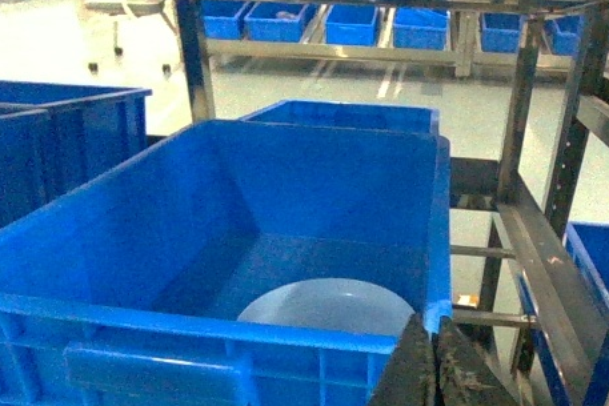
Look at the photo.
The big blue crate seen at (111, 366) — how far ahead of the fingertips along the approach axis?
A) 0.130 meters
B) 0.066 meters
A)
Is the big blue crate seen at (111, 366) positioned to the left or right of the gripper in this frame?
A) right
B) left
B)
